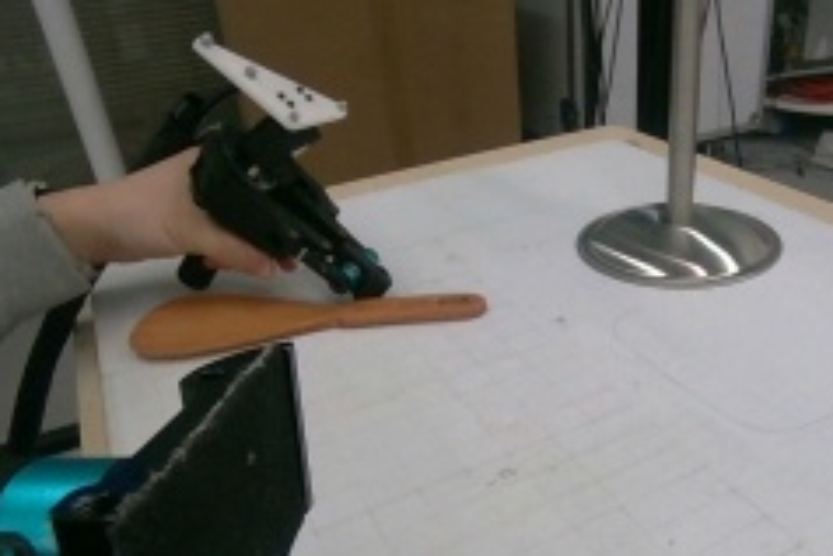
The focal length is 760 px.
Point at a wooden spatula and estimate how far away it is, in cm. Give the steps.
Pixel: (208, 323)
Endpoints: (133, 332), (477, 293)
Size in the image = sqrt((477 - 133)^2 + (332 - 293)^2) = 346 px
Actual size ≈ 22.1 cm
Distance from the camera = focal length * actual size / size in the image = 760 * 22.1 / 346 = 48.5 cm
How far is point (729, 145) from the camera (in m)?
2.830
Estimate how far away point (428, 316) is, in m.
0.478
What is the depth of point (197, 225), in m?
0.472
